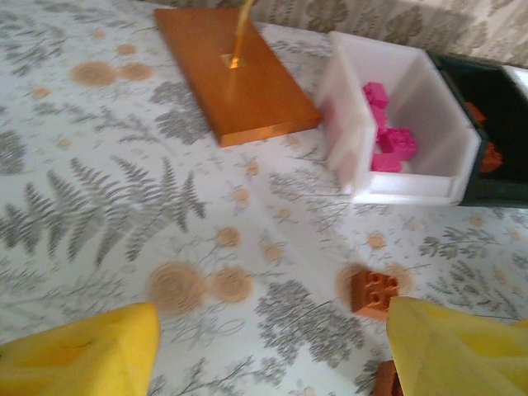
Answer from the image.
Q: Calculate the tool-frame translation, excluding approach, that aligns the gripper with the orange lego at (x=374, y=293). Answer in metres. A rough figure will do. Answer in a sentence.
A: The sideways and vertical offset from the gripper's axis to the orange lego at (x=374, y=293) is 0.08 m to the right and 0.10 m down.
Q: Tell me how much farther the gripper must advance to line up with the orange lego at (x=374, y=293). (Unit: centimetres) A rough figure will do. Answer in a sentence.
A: The orange lego at (x=374, y=293) lies ahead of the gripper tips, along the gripper axis, by 12 cm.
